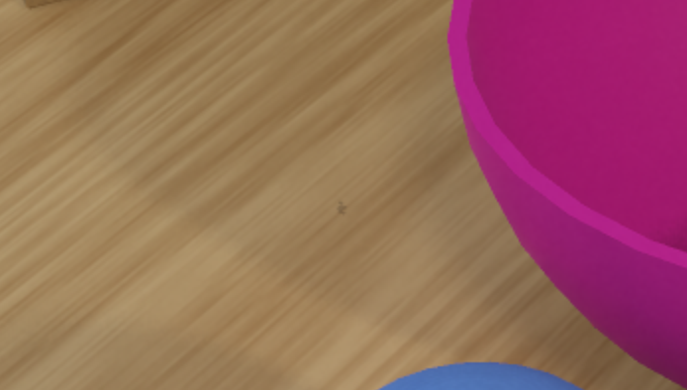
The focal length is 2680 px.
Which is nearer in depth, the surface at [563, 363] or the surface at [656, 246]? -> Closer: the surface at [656, 246]
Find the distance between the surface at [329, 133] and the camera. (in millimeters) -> 506 mm.
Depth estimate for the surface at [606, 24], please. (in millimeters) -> Estimated at 468 mm.
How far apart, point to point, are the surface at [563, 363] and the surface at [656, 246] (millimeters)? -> Just about 76 mm.
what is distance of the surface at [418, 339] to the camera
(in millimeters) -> About 453 mm.
